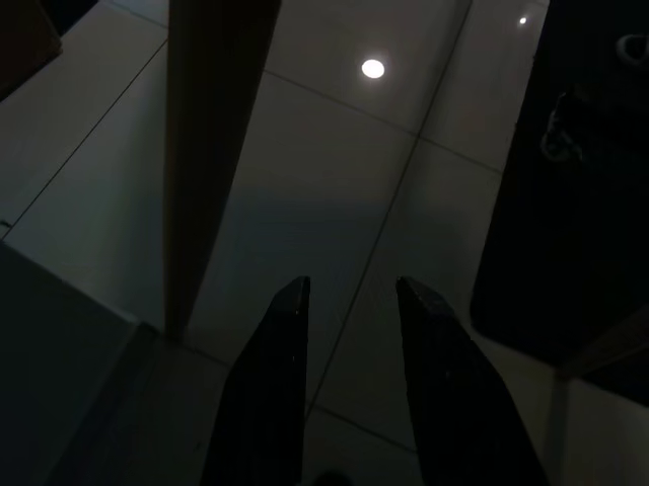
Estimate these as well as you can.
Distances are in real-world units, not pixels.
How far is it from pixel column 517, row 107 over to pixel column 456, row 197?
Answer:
Somewhere around 11.8in.
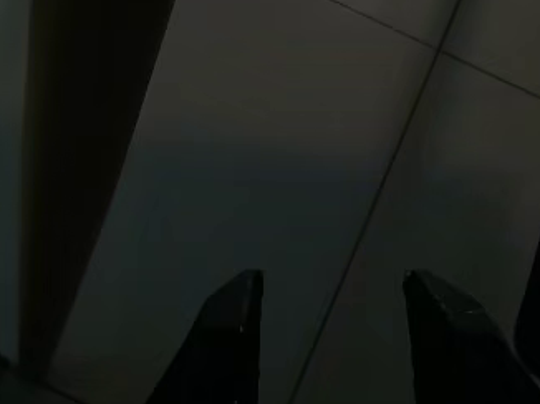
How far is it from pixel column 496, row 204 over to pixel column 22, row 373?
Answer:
Somewhere around 22.1in.
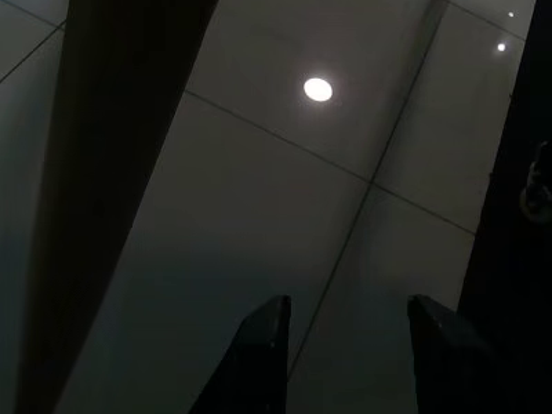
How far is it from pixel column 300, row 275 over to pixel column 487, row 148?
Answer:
Somewhere around 18.4in.
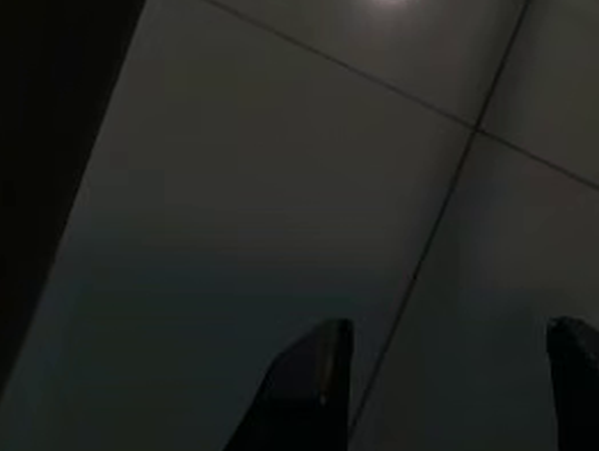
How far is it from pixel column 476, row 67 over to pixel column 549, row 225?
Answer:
Somewhere around 7.6in.
